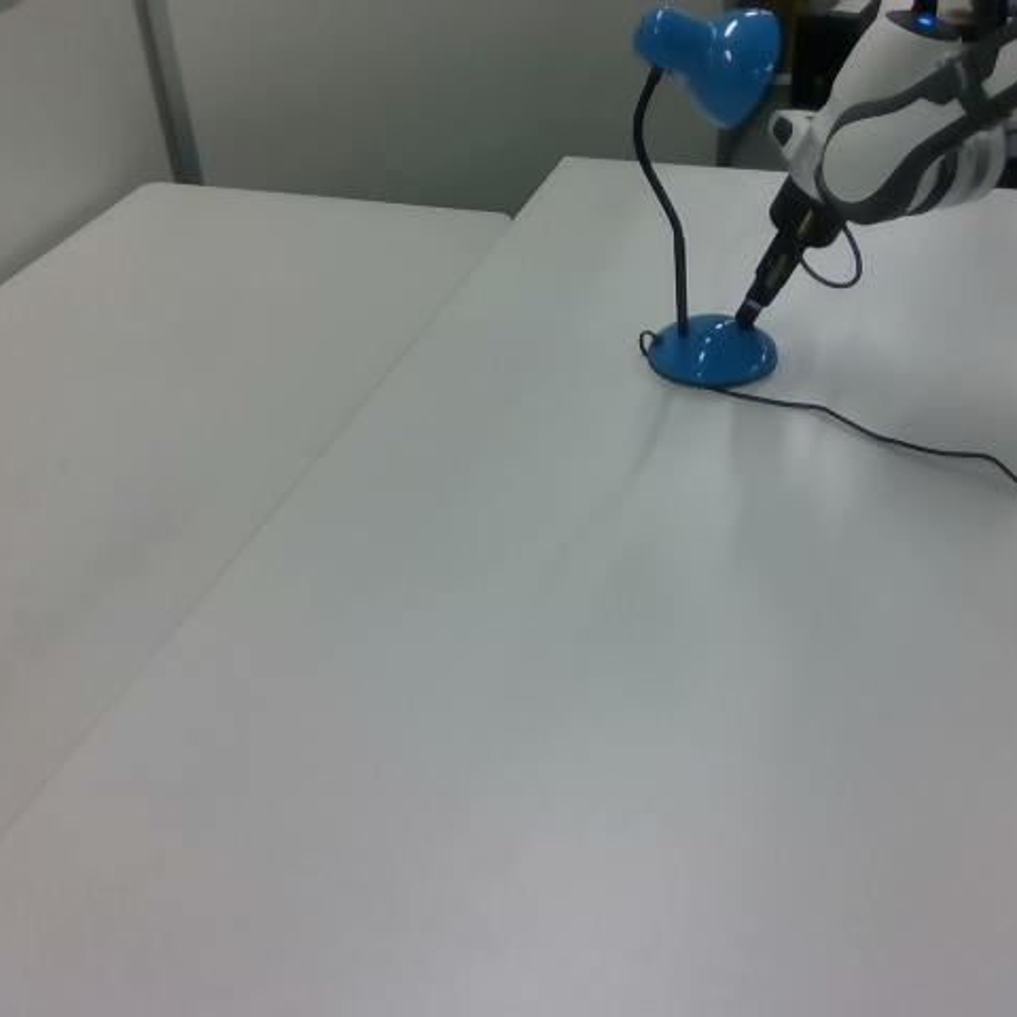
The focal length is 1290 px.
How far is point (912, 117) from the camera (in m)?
1.053
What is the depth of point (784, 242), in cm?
129.4
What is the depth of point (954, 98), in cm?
102.5
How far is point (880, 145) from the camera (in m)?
1.073
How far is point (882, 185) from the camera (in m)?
1.083
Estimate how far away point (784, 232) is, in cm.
128.9
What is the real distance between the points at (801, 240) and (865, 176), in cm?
20.0
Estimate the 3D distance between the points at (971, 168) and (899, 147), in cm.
9.9
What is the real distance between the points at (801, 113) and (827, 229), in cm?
12.3
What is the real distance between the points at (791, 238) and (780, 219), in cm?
2.2
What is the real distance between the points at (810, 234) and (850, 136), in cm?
19.3
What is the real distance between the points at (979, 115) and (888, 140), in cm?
7.7
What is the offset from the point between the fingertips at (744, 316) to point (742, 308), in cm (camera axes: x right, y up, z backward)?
-0.5, 0.7, 1.4
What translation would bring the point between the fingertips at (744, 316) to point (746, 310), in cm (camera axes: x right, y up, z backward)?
-0.2, 0.3, 2.3
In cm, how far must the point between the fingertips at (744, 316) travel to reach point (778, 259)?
11.2
